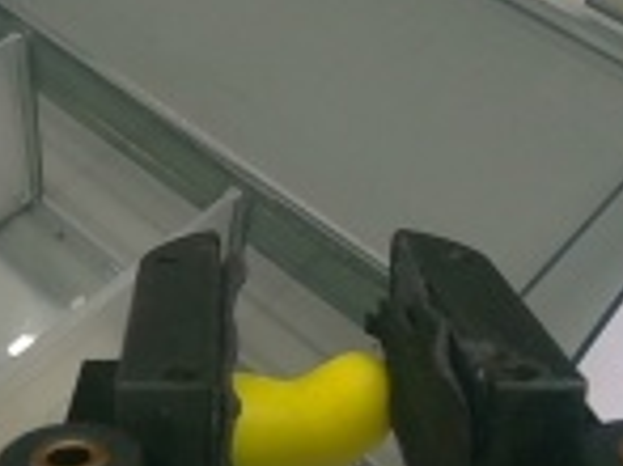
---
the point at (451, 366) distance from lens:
8.0 cm
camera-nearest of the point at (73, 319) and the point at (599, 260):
the point at (73, 319)
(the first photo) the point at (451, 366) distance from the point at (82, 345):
4.3 cm
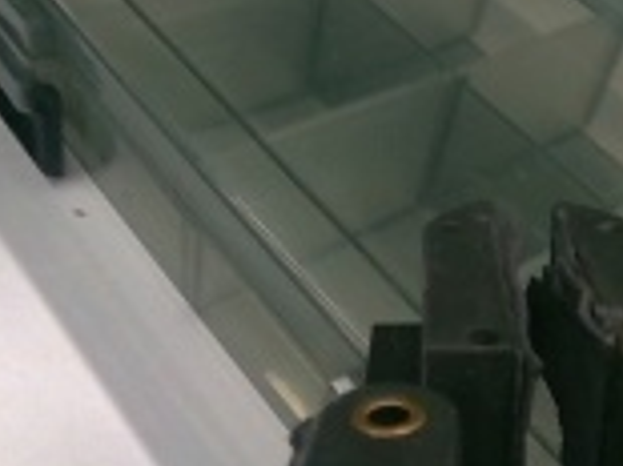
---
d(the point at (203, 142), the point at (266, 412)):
5.4 cm
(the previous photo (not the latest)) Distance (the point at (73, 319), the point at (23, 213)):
8.4 cm
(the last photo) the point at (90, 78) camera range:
17.8 cm
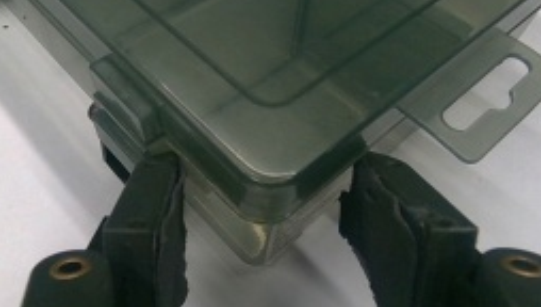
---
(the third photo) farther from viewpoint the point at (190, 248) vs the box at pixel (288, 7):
the point at (190, 248)
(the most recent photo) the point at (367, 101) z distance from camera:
8.4 cm
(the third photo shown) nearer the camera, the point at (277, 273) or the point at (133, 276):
the point at (133, 276)
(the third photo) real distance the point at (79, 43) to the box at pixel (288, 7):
4.6 cm
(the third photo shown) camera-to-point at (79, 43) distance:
9.9 cm
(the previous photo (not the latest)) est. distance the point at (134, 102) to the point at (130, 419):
5.9 cm
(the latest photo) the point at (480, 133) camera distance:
10.9 cm
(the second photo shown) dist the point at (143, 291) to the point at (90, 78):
4.5 cm
